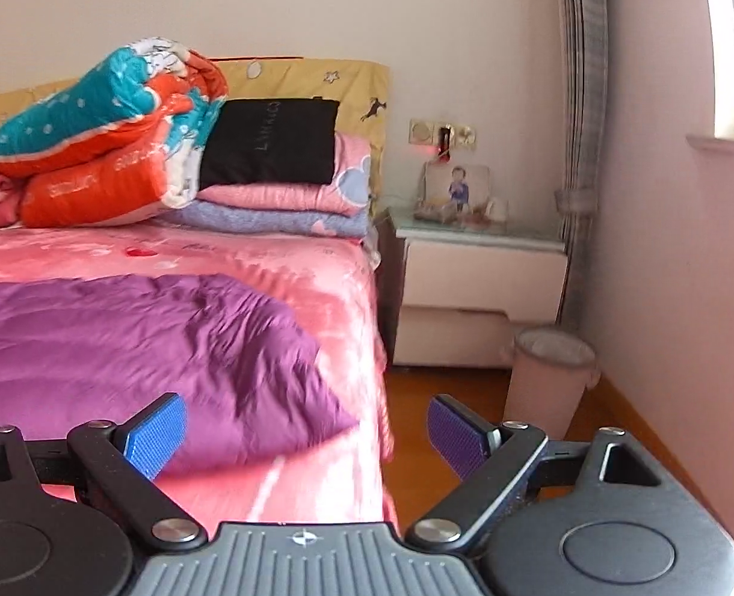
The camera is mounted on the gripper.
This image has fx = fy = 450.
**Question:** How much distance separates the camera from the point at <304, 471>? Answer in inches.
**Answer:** 11.8 inches.

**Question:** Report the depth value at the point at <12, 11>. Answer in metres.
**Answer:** That's 1.155 metres.

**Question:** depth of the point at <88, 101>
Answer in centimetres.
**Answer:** Maybe 81.2 centimetres.

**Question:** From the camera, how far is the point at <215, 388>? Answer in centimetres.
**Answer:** It's 30.0 centimetres away.

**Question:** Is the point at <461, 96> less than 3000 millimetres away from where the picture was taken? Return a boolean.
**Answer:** true

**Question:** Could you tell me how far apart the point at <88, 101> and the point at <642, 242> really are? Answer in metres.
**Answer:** Around 1.489 metres, point to point.

